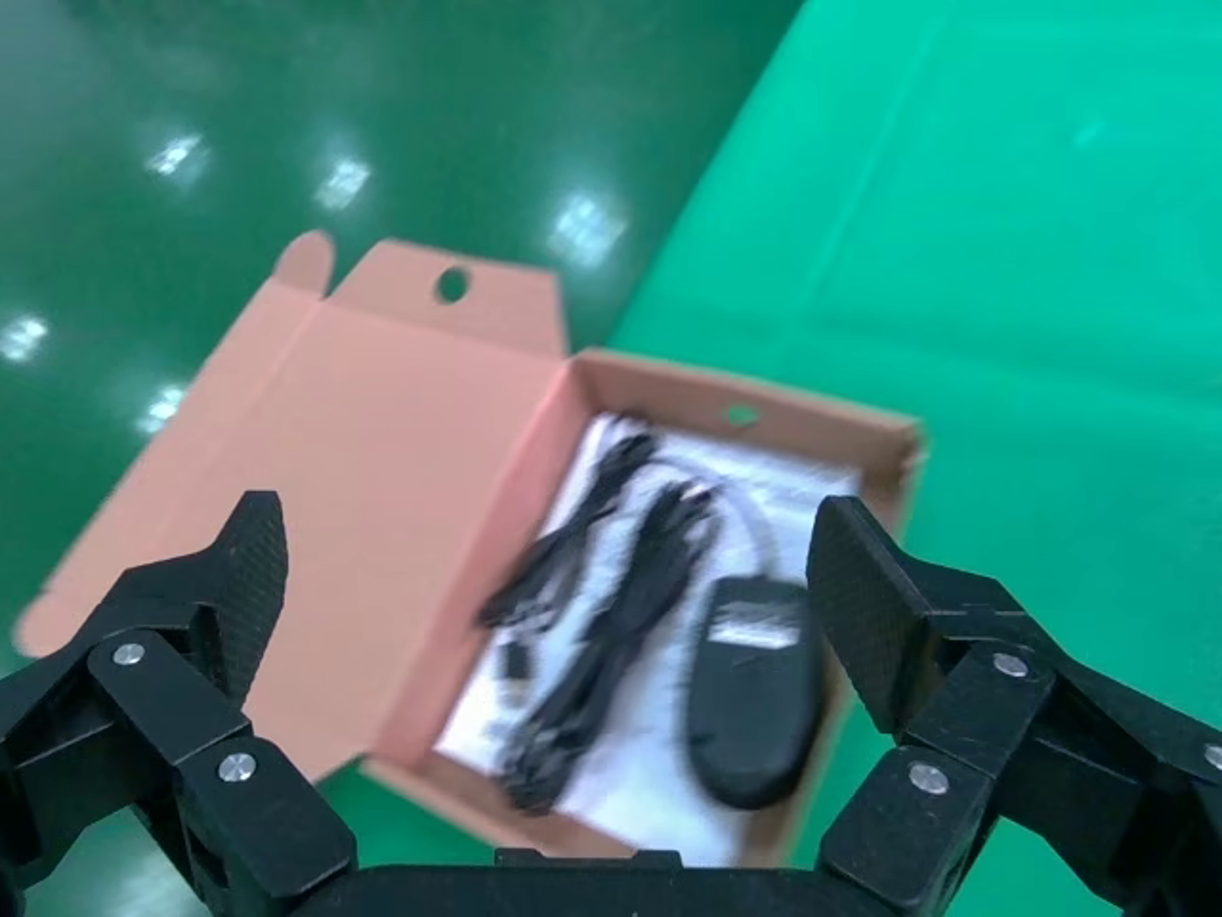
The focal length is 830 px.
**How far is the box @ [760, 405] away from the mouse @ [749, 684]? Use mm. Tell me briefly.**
~133 millimeters

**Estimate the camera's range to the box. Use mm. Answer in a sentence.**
It's 402 millimeters away.

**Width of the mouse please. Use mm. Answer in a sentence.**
It measures about 58 millimeters.

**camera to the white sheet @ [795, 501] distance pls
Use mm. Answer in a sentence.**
The depth is 404 millimeters.

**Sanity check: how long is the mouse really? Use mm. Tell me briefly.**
Roughly 100 millimeters.

